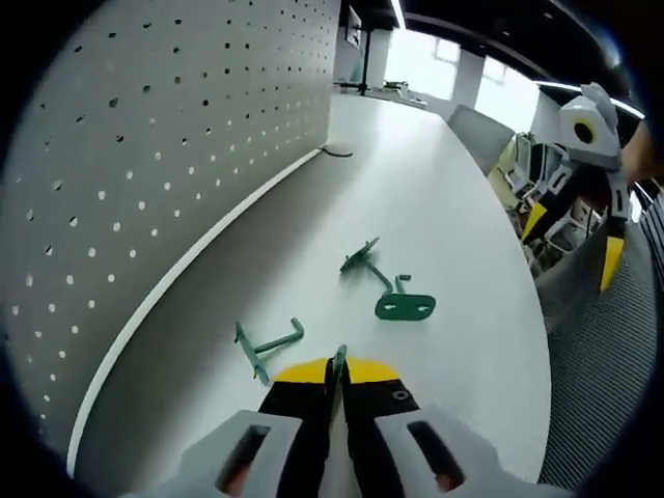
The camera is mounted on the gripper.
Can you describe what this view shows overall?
A long white table runs alongside a perforated board, with several small green metal hooks lying on it. A gripper with yellow-tipped fingers is in the foreground, and a similar one is visible at the right. Bright windows and ceiling lights can be seen in the background.
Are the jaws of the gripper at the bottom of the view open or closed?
They are closed, or very nearly so, around a small green piece.
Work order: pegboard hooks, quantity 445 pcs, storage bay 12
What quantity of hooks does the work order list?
445 pcs
So how far away from us is the white table seen at (436, 197) in this picture (inches)? Round it. Write numbers in words.
eleven inches
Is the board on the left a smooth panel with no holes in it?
No, the board is covered in rows of small holes.
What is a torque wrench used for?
It is used to tighten a bolt or nut to a specific torque.
